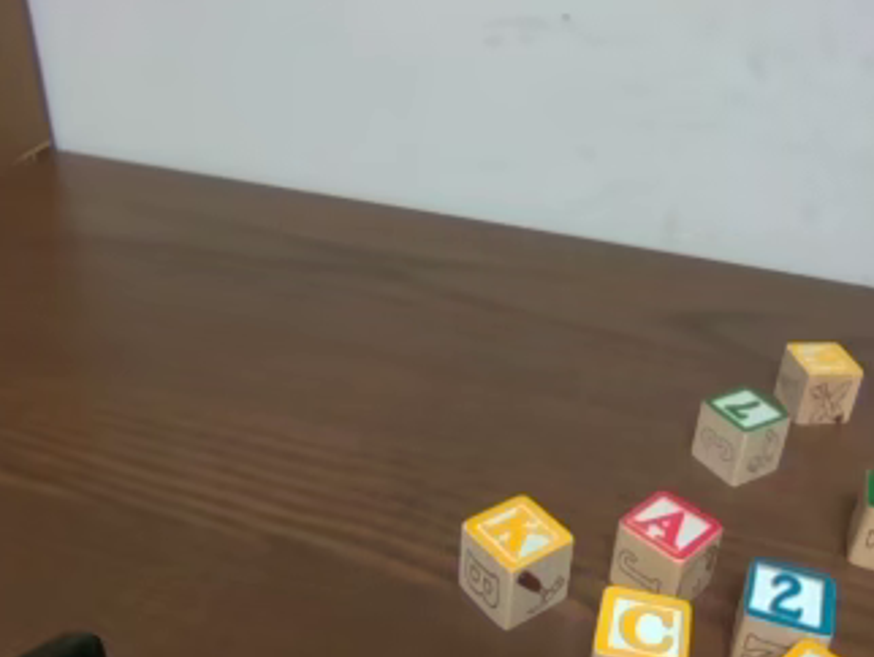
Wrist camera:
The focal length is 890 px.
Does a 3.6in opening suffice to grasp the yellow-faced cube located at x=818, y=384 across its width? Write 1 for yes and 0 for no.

1

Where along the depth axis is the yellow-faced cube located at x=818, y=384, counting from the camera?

17.0in

